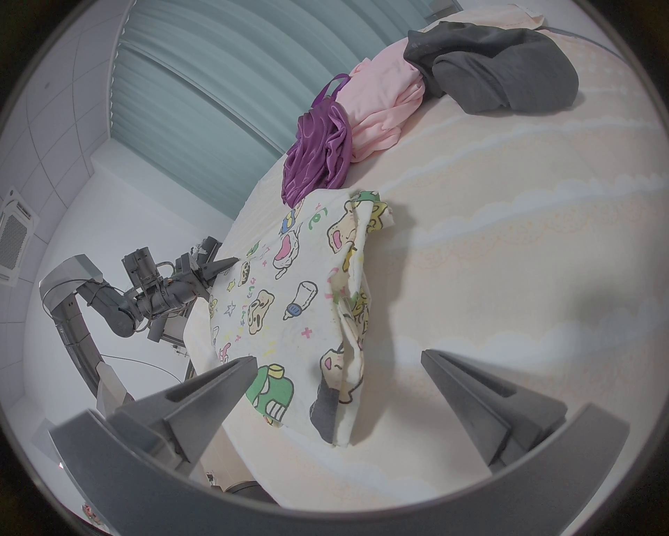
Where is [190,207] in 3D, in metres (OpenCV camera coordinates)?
(-2.049, -0.871, 2.090)

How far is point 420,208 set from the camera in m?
0.135

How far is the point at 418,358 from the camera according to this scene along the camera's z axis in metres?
0.088

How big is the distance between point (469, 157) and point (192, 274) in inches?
15.25

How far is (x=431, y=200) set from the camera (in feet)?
0.427

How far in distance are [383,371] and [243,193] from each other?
8.103 ft

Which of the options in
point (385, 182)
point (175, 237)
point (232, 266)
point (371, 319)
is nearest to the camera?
point (371, 319)

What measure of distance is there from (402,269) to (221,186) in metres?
2.589

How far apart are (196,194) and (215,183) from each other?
53.5cm

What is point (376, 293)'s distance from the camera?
5.04 inches

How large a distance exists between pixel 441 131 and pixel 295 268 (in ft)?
0.722

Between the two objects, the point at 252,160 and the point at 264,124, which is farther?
the point at 252,160

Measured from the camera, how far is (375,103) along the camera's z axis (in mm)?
186

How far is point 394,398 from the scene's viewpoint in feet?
0.278

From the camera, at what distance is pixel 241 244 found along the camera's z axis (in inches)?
23.11

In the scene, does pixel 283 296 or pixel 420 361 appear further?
pixel 283 296

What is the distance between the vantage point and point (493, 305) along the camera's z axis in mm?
73

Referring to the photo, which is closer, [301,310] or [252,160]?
[301,310]

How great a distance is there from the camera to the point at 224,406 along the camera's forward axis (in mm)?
61

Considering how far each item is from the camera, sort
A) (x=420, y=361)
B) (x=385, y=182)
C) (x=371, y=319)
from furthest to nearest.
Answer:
(x=385, y=182) → (x=371, y=319) → (x=420, y=361)

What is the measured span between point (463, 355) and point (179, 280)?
14.49 inches

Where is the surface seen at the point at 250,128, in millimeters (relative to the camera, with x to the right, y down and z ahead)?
(-756, -1265, 1291)

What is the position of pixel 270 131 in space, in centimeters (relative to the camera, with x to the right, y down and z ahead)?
(-56.5, -122.1, 131.3)
